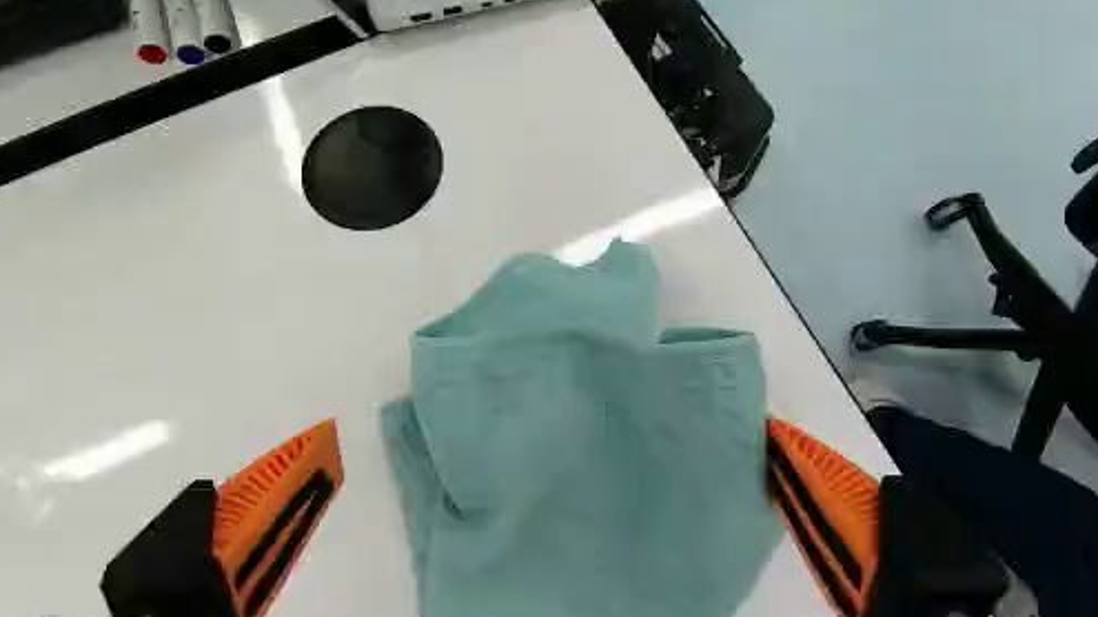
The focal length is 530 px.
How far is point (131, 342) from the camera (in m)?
0.30
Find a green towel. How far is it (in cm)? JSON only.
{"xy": [575, 449], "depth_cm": 22.8}
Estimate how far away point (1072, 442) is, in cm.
105.6
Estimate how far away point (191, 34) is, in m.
0.35
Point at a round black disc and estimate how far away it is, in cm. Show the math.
Position in the image: (373, 167)
Endpoints: (305, 168), (440, 168)
Apparent size = 440 - 305 = 135 px
True size ≈ 8.7 cm
Distance = focal length * true size / apparent size = 530 * 8.7 / 135 = 34.2 cm
